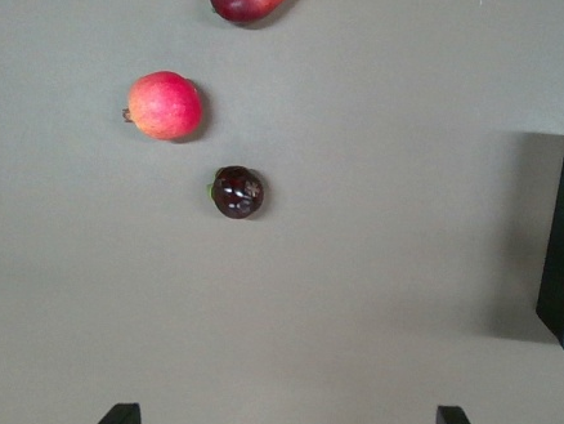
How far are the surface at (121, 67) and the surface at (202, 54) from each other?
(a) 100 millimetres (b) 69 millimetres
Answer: (a)
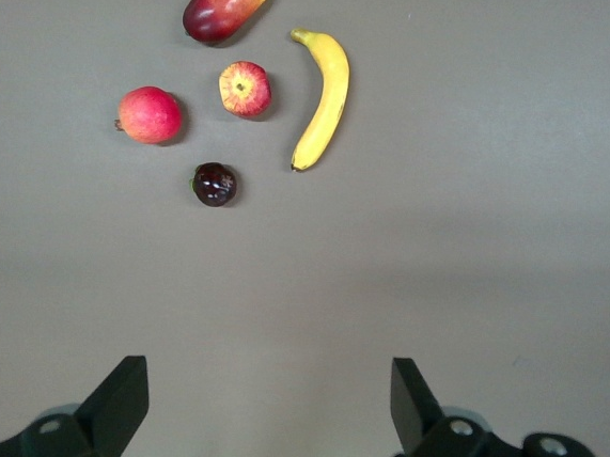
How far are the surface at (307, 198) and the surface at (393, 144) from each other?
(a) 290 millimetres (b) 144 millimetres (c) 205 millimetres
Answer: (b)
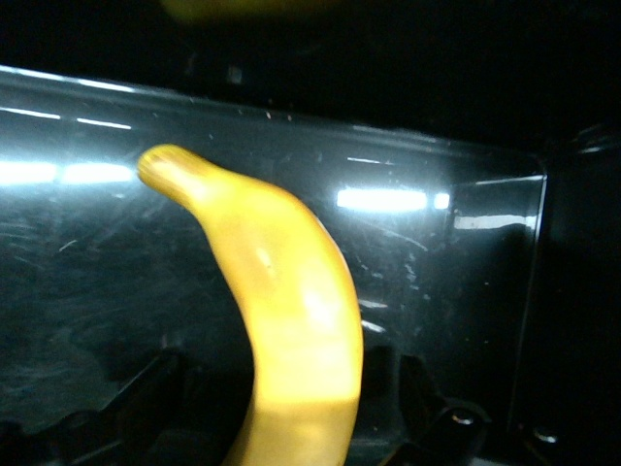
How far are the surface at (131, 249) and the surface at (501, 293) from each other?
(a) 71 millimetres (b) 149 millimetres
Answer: (b)
